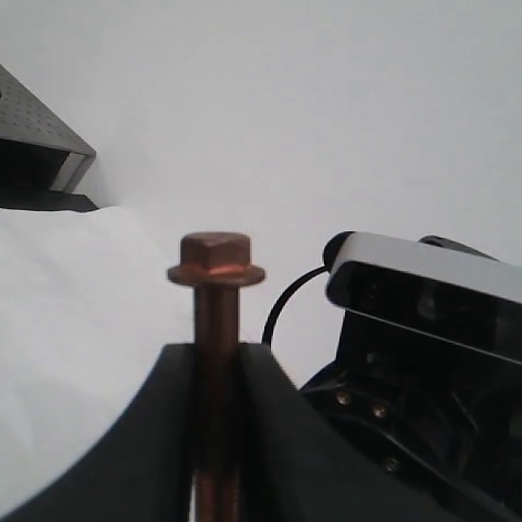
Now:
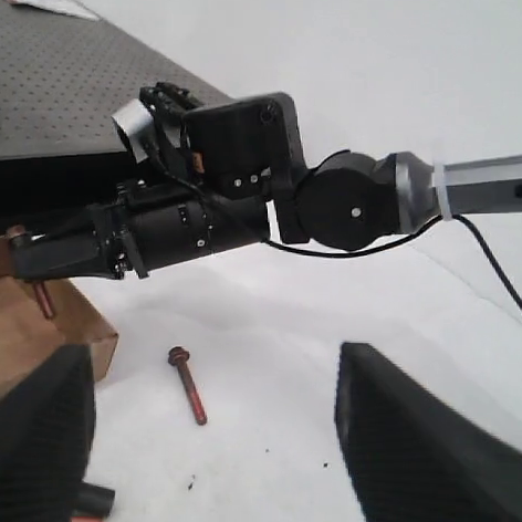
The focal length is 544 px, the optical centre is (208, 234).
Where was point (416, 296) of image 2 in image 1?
hidden
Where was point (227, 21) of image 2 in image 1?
[45, 10]
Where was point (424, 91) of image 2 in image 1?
[239, 138]
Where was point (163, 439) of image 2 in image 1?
out of view
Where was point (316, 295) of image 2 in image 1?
[99, 338]
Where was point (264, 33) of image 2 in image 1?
[86, 36]
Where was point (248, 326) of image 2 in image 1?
[5, 372]
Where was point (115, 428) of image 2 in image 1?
out of view
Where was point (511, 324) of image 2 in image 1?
hidden
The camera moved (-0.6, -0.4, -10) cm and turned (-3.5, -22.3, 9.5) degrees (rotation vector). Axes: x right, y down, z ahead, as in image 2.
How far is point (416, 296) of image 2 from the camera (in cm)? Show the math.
Same point in image 1: hidden, so can't triangulate
Depth by eye ≈ 73.5 cm
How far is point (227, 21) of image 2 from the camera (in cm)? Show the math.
Same point in image 1: (45, 10)
Lens distortion: small
Without the rotation = (45, 10) rotated by (3.5, 22.3, -9.5) degrees = (223, -5)
Shift in y = -5 - 21 = -26 px
Pixels from centre = -5 - 234 = -239 px
Depth = (focal length × move down - pixels from centre × move ahead) / shift = (544 × (-0.4) - (-239) × (-10)) / (-26) = (-217.6 - 2390) / (-26) = -2607.6 / (-26) = 100.3 cm
